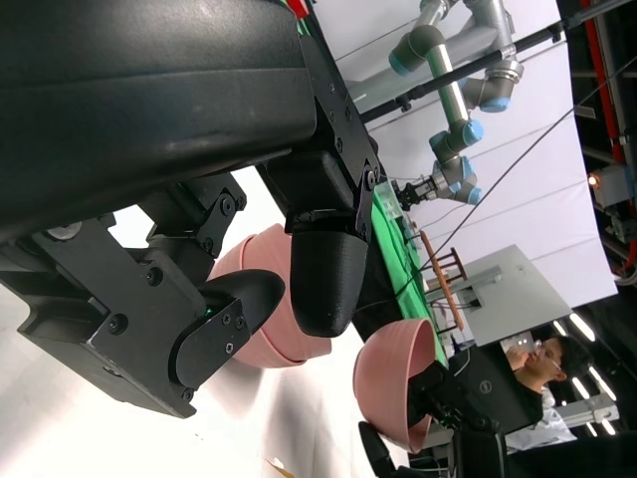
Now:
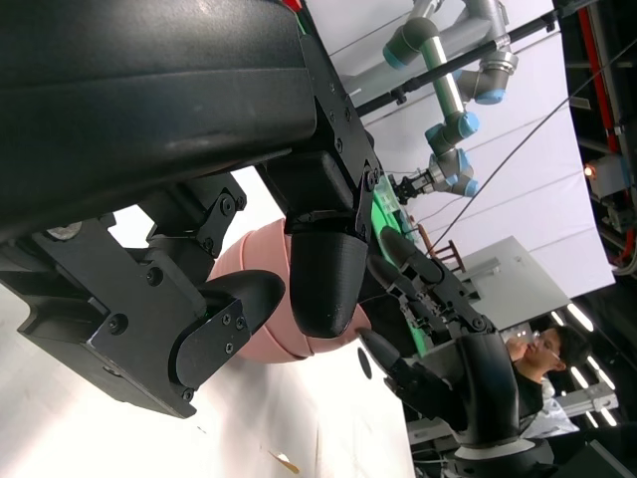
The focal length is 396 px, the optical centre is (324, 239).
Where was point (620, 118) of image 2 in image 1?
[625, 127]
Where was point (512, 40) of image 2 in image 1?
[517, 50]
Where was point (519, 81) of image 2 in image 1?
[524, 90]
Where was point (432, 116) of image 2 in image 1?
[436, 123]
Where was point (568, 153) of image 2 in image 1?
[573, 162]
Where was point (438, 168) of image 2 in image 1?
[441, 175]
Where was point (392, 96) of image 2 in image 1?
[397, 103]
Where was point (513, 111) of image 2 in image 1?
[517, 119]
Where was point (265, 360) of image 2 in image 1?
[261, 365]
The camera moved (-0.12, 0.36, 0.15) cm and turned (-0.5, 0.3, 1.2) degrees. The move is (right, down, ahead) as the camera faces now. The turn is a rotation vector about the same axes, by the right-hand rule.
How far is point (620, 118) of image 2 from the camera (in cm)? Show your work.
In image 1: (625, 127)
Lens distortion: small
With the camera's turn undone = (625, 127) rotated by (0.5, -0.3, -1.2) degrees = (620, 117)
Parallax in y = 117 - 118 = -1 px, too small to triangulate
Estimated depth ≈ 382.3 cm
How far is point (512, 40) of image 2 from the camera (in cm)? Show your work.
In image 1: (517, 50)
Lens distortion: small
With the camera's turn undone = (517, 50) rotated by (0.5, -0.3, -1.2) degrees = (511, 42)
Parallax in y = 42 - 40 = 2 px, too small to triangulate
Estimated depth ≈ 90.1 cm
